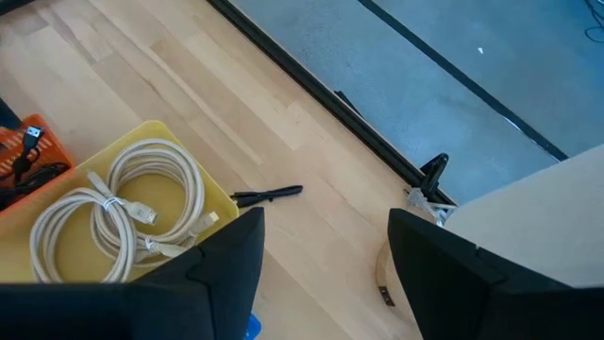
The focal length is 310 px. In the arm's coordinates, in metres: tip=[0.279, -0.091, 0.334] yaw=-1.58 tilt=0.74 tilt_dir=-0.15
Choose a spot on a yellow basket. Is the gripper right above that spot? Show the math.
Yellow basket: pixel (85, 265)
Going straight down, the gripper lands at: (275, 269)
Offset right in the image ≈ -0.250 m
Offset up in the image ≈ 0.001 m
Image right, in the arm's axes = (cos(yaw), sin(yaw)) = (cos(-1.58), sin(-1.58)) = (-0.009, -1.000)
Image up, in the arm's axes = (-sin(yaw), cos(yaw)) = (1.000, -0.009)
Move = offset right × image right + offset up × image up = -0.250 × (-0.009, -1.000) + 0.001 × (1.000, -0.009) = (0.003, 0.250) m
Target = tip + move = (0.279, -0.091) + (0.003, 0.250) = (0.282, 0.159) m
Length of the move = √(0.003² + 0.250²) = 0.250 m
Lined up (within 0.02 m)? 0.250 ≥ 0.02, so no
